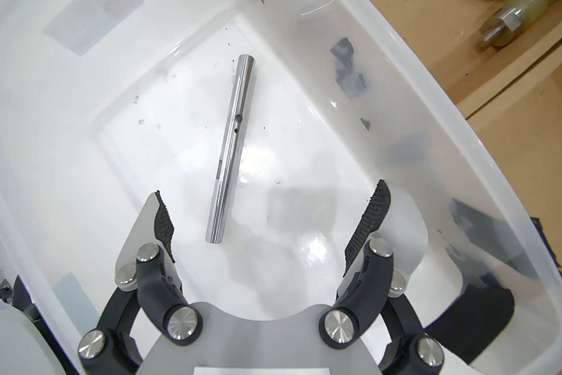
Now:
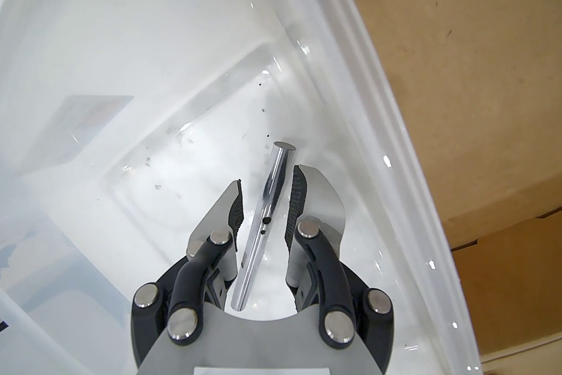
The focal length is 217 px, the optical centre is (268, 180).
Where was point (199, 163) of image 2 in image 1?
[180, 92]
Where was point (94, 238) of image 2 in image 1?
[62, 200]
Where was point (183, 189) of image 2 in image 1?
[164, 119]
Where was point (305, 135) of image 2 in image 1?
[259, 56]
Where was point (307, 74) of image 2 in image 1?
[256, 18]
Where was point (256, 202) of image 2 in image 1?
[226, 117]
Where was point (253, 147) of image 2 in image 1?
[223, 71]
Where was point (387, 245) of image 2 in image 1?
[340, 134]
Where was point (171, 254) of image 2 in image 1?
[142, 197]
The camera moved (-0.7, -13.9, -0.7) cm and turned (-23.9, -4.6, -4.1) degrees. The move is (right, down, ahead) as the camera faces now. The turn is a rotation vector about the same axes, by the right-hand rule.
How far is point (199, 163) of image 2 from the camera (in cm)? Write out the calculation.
In image 1: (180, 92)
Lens distortion: small
Corrected for the turn = (180, 92) rotated by (23.9, 4.6, 4.1) degrees = (187, -47)
Parallax in y = -47 - 163 = -210 px
Pixels from centre = -47 - 180 = -227 px
Depth = (focal length * move down - pixels from centre * move ahead) / parallax = (217 * (-13.9) - (-227) * (-0.7)) / (-210) = (-3016.3 - 158.9) / (-210) = -3175.2 / (-210) = 15.1 cm
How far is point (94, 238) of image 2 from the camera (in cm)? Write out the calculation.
In image 1: (62, 200)
Lens distortion: small
Corrected for the turn = (62, 200) rotated by (23.9, 4.6, 4.1) degrees = (84, 94)
Parallax in y = 94 - 238 = -144 px
Pixels from centre = 94 - 180 = -86 px
Depth = (focal length * move down - pixels from centre * move ahead) / parallax = (217 * (-13.9) - (-86) * (-0.7)) / (-144) = (-3016.3 - 60.2) / (-144) = -3076.5 / (-144) = 21.4 cm
